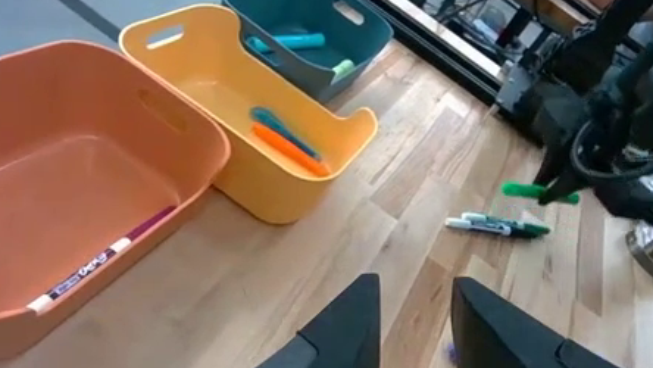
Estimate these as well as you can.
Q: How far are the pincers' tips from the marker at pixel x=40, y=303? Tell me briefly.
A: About 22.6 cm.
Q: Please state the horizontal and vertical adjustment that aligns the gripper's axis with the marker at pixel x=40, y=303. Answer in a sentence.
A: It's 18.4 cm to the left and 6.7 cm down in the gripper's frame.
